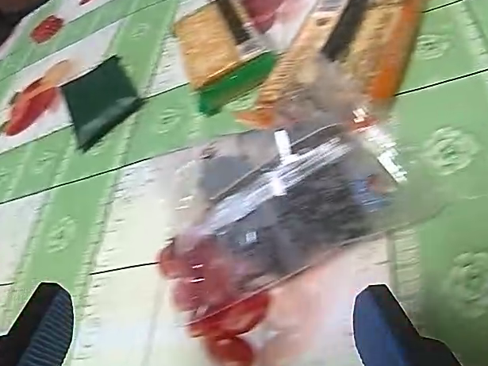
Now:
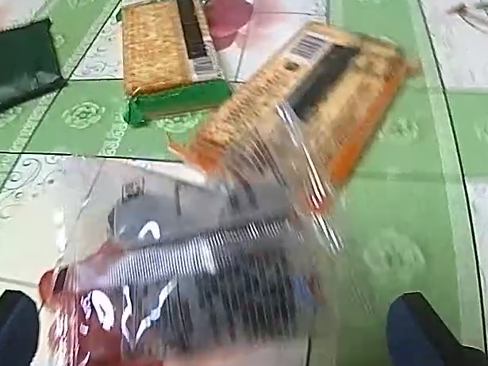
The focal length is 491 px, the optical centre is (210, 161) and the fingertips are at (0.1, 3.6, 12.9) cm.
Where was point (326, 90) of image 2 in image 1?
[354, 31]
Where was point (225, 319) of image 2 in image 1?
[306, 234]
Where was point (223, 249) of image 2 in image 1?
[288, 175]
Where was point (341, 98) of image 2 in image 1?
[368, 33]
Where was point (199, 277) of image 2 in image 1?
[275, 205]
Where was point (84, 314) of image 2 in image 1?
[194, 271]
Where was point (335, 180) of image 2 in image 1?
[378, 100]
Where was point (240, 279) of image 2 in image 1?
[309, 195]
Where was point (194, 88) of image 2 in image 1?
[247, 67]
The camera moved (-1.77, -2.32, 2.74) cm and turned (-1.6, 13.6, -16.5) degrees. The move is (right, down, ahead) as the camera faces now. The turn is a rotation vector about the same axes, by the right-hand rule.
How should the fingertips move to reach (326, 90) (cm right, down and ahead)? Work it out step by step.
In image 1: (354, 31)
Lens distortion: too large to triangulate
Estimated depth ≈ 19.8 cm
Right of the camera = (x - centre x) * depth / focal length = (326 - 210) * 19.8 / 491 = 4.7 cm
Down from the camera = (y - centre y) * depth / focal length = (90 - 161) * 19.8 / 491 = -2.9 cm
From the fingertips = (right, down, depth) - fingertips = (4.7, -2.9, 19.8) - (0.1, 3.6, 12.9) = (4.6, -6.5, 6.9) cm
Between the fingers? no
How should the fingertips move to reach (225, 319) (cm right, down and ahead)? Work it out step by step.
In image 1: (306, 234)
Lens distortion: small
With the camera's turn undone = (306, 234) rotated by (1.6, -13.6, 16.5) degrees = (167, 227)
Shift in y = 227 - 319 = -92 px
Pixels from centre = 227 - 161 = 66 px
Depth = (focal length * move down - pixels from centre * move ahead) / shift = (491 * (-2.32) - 66 * 2.74) / (-92) = (-1139.12 - 180.84) / (-92) = -1319.96 / (-92) = 14.3 cm
Right of the camera ≈ 0.5 cm
Down from the camera ≈ 4.8 cm
From the fingertips = (right, down, depth) - fingertips = (0.5, 4.8, 14.3) - (0.1, 3.6, 12.9) = (0.4, 1.2, 1.4) cm
Between the fingers? maybe
